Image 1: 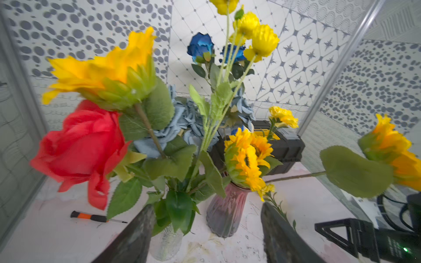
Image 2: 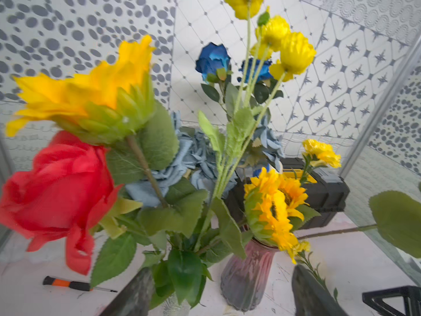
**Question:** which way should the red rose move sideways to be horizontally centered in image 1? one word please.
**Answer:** right

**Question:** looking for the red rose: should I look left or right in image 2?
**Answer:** left

